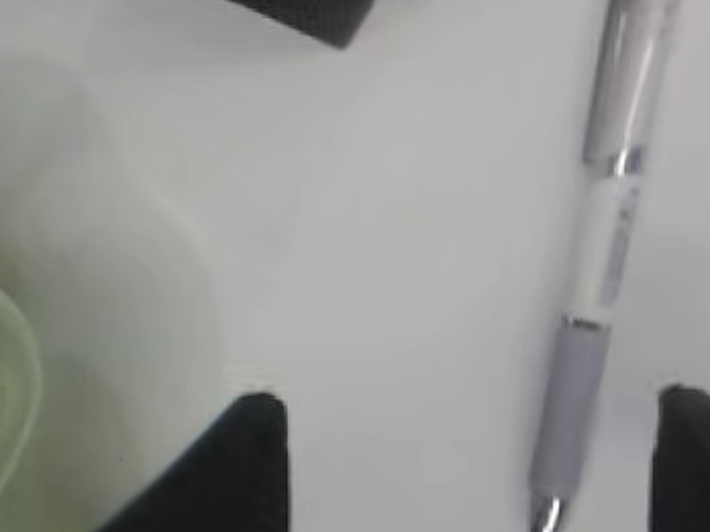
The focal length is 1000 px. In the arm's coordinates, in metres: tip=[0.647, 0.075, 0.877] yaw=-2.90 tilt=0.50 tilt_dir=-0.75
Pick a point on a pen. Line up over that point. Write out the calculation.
Pen: at (602, 233)
Going straight down, the gripper lands at: (600, 365)
Gap right in the image ≈ 0.001 m
Gap up in the image ≈ 0.029 m
Image right, in the arm's axes = (cos(yaw), sin(yaw)) = (cos(-2.90), sin(-2.90)) = (-0.971, -0.239)
Image up, in the arm's axes = (-sin(yaw), cos(yaw)) = (0.239, -0.971)
Move = gap right × image right + gap up × image up = 0.001 × (-0.971, -0.239) + 0.029 × (0.239, -0.971) = (0.006, -0.028) m
Target = tip + move = (0.647, 0.075) + (0.006, -0.028) = (0.653, 0.047) m
Distance to move = √(0.006² + (-0.028)²) = 0.029 m
Lined up before the move (within 0.02 m)? 0.029 ≥ 0.02, so no
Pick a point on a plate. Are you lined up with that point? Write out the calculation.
Plate: at (103, 296)
Going straight down, the gripper lands at: (600, 365)
Gap right in the image ≈ -0.132 m
Gap up in the image ≈ 0.012 m
Image right, in the arm's axes = (cos(yaw), sin(yaw)) = (cos(-2.90), sin(-2.90)) = (-0.971, -0.239)
Image up, in the arm's axes = (-sin(yaw), cos(yaw)) = (0.239, -0.971)
Move = gap right × image right + gap up × image up = -0.132 × (-0.971, -0.239) + 0.012 × (0.239, -0.971) = (0.131, 0.020) m
Target = tip + move = (0.647, 0.075) + (0.131, 0.020) = (0.778, 0.095) m
Distance to move = √(0.131² + 0.020²) = 0.133 m
Lined up (within 0.02 m)? 0.133 ≥ 0.02, so no
